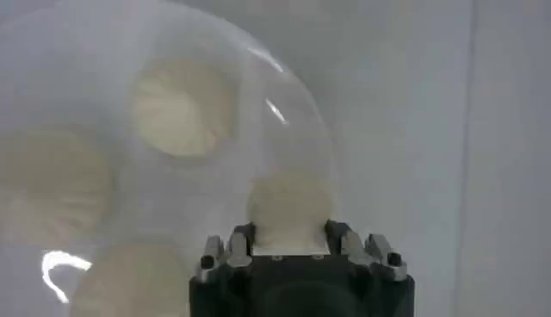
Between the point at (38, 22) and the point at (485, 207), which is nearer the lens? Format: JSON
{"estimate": "point at (38, 22)"}
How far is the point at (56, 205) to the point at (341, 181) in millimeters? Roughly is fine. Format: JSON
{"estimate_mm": 248}
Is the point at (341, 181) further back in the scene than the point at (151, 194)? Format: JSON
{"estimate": true}
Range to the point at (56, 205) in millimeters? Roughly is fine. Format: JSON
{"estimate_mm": 204}
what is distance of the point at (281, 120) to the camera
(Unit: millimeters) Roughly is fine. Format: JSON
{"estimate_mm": 259}
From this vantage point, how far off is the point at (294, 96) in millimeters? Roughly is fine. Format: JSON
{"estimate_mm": 254}
